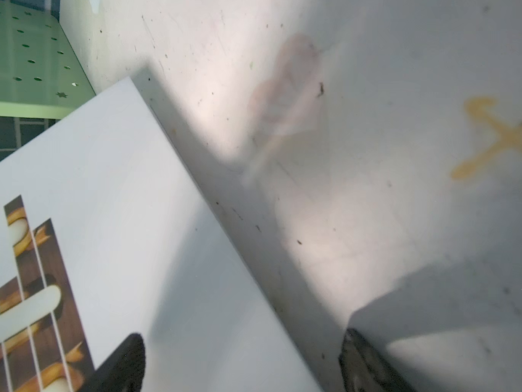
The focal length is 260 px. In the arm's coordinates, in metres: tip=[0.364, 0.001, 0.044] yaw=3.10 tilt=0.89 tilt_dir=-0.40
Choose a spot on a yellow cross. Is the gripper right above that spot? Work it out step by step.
Yellow cross: pixel (519, 135)
Going straight down, the gripper lands at: (289, 308)
Offset right in the picture ≈ 0.061 m
Offset up in the picture ≈ 0.069 m
Picture right, in the arm's axes = (cos(yaw), sin(yaw)) = (cos(3.10), sin(3.10)) = (-0.999, 0.042)
Picture up, in the arm's axes = (-sin(yaw), cos(yaw)) = (-0.042, -0.999)
Move = offset right × picture right + offset up × picture up = 0.061 × (-0.999, 0.042) + 0.069 × (-0.042, -0.999) = (-0.064, -0.066) m
New position = tip + move = (0.364, 0.001) + (-0.064, -0.066) = (0.300, -0.065) m
Length of the move = √((-0.064)² + (-0.066)²) = 0.092 m
Lined up (within 0.02 m)? 0.092 ≥ 0.02, so no
